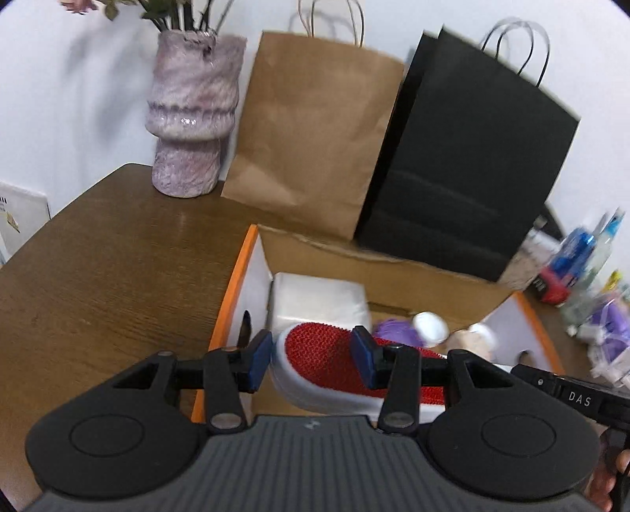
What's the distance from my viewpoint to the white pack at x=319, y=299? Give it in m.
around 0.260 meters
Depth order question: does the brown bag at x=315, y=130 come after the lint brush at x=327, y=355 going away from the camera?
yes
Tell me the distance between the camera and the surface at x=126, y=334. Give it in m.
around 0.216 meters
